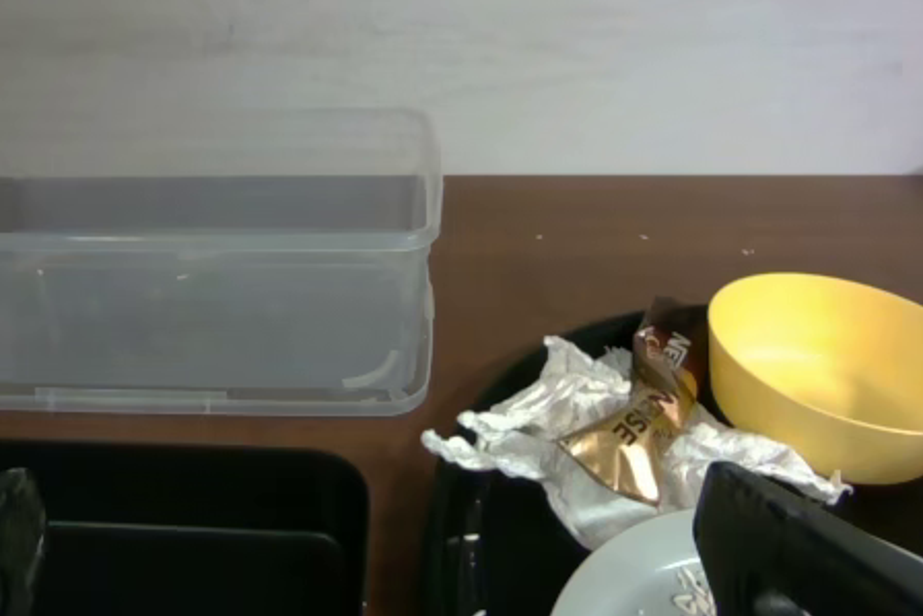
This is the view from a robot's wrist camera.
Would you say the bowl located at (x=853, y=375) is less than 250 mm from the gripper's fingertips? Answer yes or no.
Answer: No
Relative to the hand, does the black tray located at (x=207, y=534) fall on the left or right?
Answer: left
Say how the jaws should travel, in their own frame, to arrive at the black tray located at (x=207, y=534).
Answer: Left: 72 mm / down: 157 mm / forward: 135 mm
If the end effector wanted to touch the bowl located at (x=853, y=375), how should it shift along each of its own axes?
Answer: Right: 255 mm / down: 136 mm / forward: 222 mm
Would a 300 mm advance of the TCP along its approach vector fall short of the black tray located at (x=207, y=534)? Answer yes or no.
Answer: No
